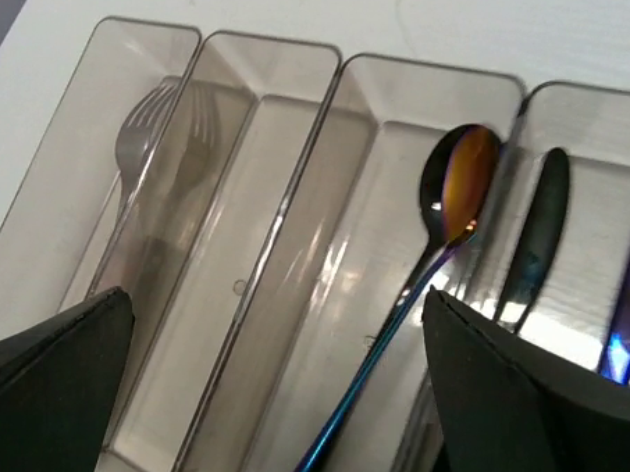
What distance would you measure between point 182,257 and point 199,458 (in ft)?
0.398

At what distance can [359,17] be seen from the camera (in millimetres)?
316

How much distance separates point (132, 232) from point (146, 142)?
0.185 feet

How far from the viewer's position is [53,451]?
10.1 cm

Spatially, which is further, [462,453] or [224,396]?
[224,396]

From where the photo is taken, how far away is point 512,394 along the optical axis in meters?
0.090

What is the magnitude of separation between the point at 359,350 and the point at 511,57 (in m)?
0.165

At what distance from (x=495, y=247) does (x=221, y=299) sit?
0.143m

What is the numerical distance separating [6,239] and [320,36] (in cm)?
21.0

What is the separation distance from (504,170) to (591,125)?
2.06 inches

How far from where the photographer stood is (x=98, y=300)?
130mm

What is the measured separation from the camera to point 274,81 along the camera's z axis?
301 millimetres

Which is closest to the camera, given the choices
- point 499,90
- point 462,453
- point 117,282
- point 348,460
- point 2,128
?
point 462,453

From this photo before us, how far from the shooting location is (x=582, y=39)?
0.876ft

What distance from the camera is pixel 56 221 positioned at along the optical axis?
1.037ft

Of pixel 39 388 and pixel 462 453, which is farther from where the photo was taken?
pixel 462 453

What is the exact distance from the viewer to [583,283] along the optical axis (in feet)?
0.773

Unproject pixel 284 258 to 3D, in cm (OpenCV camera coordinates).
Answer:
(-1.4, 1.0, 24.0)

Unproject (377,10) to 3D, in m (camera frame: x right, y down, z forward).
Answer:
(0.036, -0.129, 0.313)

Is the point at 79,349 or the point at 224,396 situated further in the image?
the point at 224,396

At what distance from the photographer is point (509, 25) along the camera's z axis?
11.11 inches

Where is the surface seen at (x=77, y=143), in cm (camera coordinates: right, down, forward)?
(-13.9, -5.4, 31.3)

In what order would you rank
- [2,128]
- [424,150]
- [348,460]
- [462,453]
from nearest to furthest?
[462,453] < [348,460] < [424,150] < [2,128]
